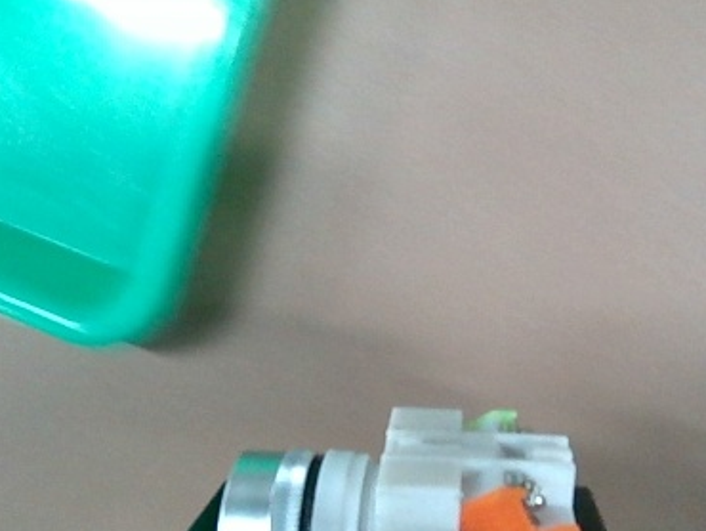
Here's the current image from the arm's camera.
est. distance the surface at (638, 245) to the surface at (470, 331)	2.3 in
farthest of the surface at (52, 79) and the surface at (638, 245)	The surface at (52, 79)
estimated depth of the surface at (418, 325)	9.2 in
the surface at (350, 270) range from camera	9.4 in
